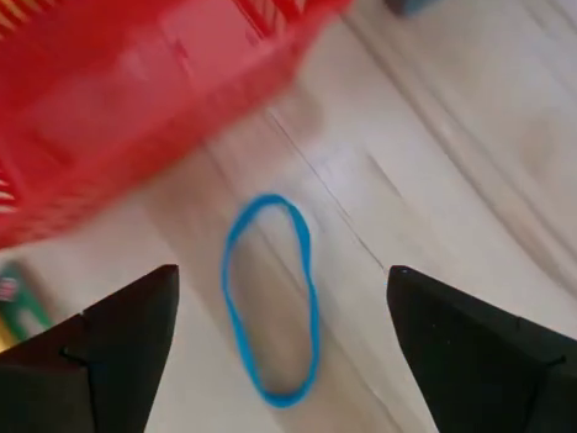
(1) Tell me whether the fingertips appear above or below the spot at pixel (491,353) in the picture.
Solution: above
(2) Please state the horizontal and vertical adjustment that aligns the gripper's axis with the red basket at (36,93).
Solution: left 10.3 centimeters, up 4.3 centimeters
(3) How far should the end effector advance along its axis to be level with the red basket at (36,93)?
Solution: 8.7 centimeters
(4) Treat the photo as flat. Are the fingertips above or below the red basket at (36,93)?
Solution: below
